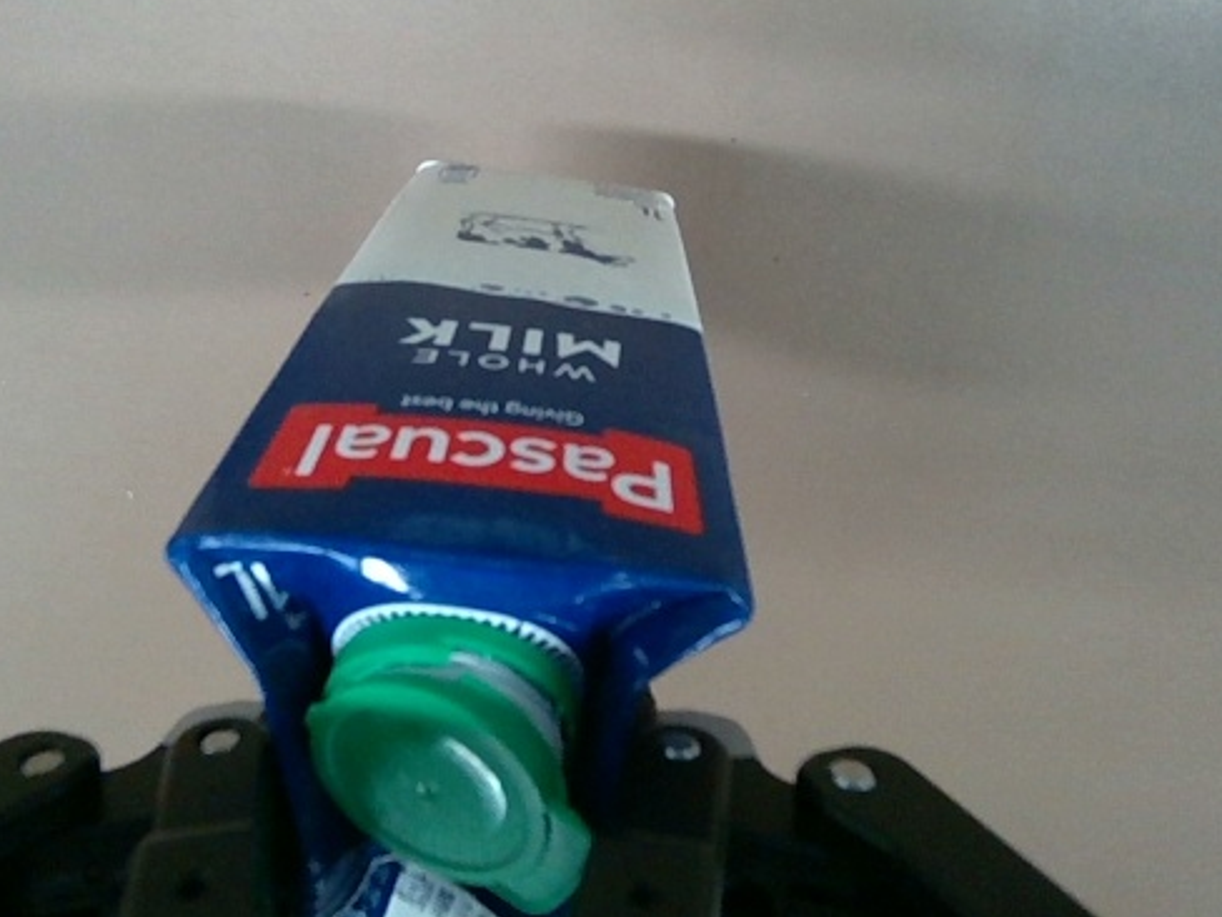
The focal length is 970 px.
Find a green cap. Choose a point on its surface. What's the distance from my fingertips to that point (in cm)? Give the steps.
Where the fingertips would meet: at (477, 698), depth ≈ 16.4 cm
Green cap: at (444, 772), depth ≈ 11.2 cm
Forward = object depth - fingertip depth = 11.2 - 16.4 = -5.2 cm
Right of the fingertips ≈ -0.1 cm
Down from the fingertips ≈ -1.1 cm
Total distance = √(forward² + right² + down²) = √((-5.2)² + (-0.1)² + (-1.1)²) = 5.3 cm
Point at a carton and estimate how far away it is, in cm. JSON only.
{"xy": [504, 434], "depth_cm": 13.7}
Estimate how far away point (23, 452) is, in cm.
50.8
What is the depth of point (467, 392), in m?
0.148
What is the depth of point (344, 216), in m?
0.446
